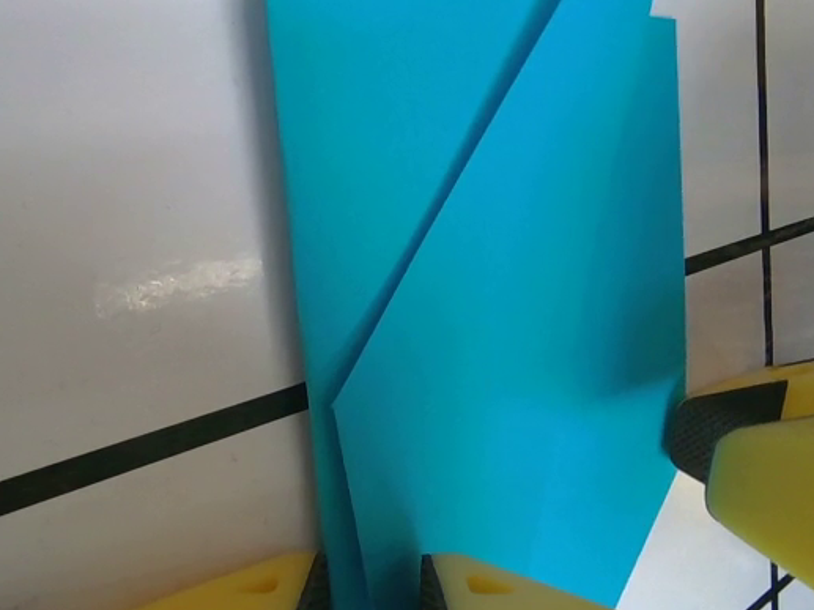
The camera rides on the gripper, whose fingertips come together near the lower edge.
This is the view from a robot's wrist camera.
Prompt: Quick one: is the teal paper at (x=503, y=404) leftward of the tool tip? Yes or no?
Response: No

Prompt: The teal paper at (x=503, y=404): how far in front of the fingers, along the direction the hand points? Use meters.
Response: 0.025 meters

